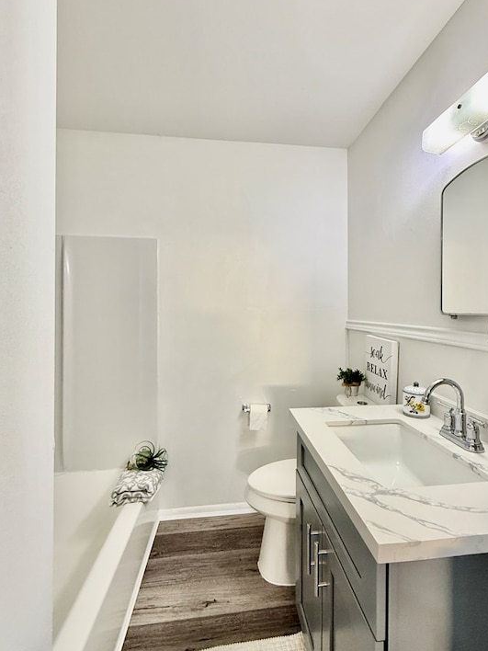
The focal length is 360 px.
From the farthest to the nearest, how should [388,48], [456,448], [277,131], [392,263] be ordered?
[277,131]
[392,263]
[388,48]
[456,448]

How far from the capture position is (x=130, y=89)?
1791 mm

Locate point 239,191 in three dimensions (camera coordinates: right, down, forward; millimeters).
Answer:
(-26, -873, 2322)

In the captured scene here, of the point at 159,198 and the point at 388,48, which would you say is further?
the point at 159,198

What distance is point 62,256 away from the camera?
2.25 m

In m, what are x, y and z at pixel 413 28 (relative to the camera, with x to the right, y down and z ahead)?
(0.65, -1.15, 1.32)

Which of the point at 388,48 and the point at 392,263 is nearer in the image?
the point at 388,48

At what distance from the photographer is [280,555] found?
70.7 inches

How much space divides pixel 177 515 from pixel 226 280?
4.97ft

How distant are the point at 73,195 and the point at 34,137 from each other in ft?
6.05

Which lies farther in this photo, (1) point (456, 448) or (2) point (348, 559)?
(1) point (456, 448)

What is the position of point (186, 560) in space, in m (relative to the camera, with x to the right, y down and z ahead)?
(-0.30, 1.23, 1.99)

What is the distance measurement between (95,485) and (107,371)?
67cm

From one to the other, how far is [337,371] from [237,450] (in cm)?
84

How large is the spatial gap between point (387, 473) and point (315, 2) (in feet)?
5.67

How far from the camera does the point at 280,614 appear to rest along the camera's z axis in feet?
5.33

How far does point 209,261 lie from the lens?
2328 mm

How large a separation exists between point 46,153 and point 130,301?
1.69 meters

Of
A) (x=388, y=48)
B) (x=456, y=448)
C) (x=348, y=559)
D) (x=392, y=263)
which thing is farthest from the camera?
(x=392, y=263)

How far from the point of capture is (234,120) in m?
2.06

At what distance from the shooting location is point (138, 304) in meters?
2.29

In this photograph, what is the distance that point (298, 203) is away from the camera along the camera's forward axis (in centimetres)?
237

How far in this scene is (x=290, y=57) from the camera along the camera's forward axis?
1.51 m
